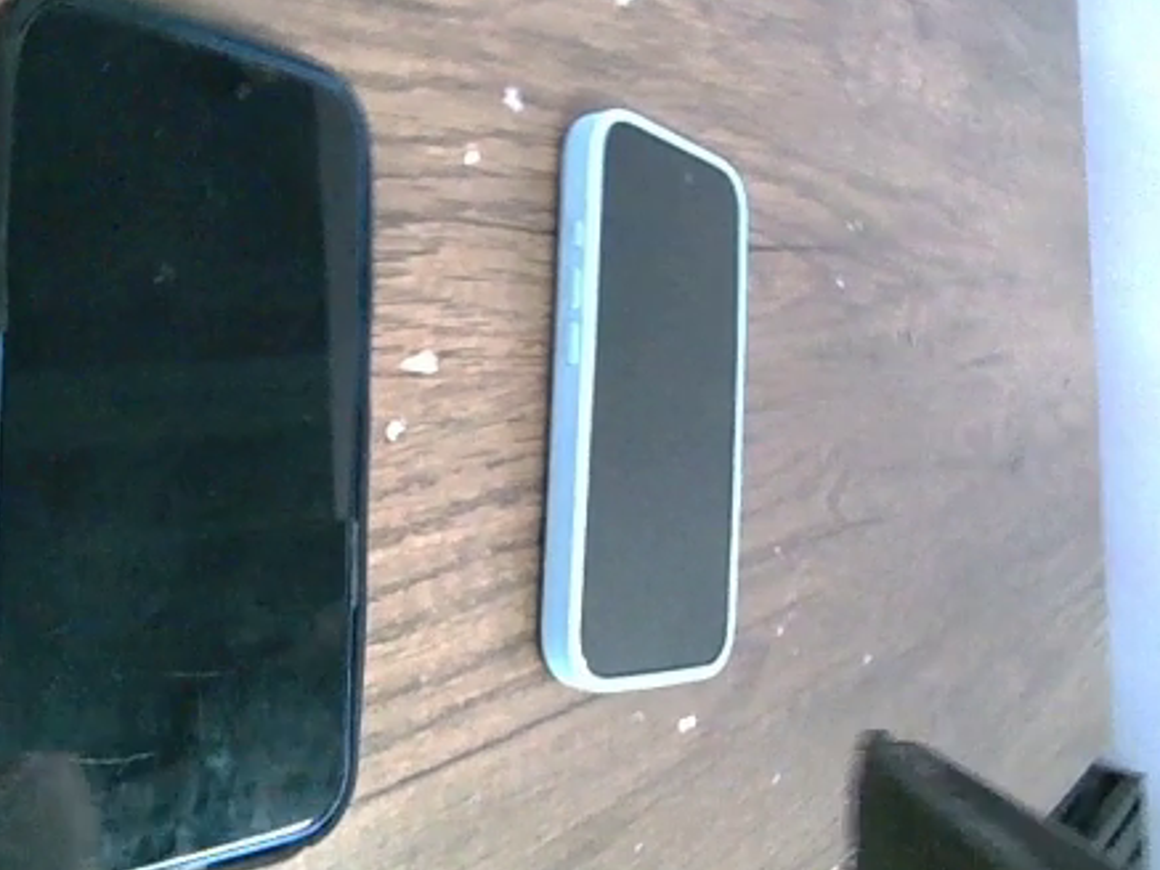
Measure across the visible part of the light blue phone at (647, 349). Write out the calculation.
Real span: about 15.2 cm
Opposite edges: (634, 689), (657, 125)
Apparent span = sqrt((657 - 634)^2 + (689 - 125)^2) = 564 px
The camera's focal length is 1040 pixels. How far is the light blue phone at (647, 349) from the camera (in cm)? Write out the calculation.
Distance from the camera = focal length * real span / apparent span = 1040 * 15.2 / 564 = 28.0 cm
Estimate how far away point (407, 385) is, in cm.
23.4
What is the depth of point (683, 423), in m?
0.29
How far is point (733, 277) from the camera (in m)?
0.31
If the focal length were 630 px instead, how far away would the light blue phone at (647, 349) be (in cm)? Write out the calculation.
Distance from the camera = focal length * real span / apparent span = 630 * 15.2 / 564 = 17.0 cm
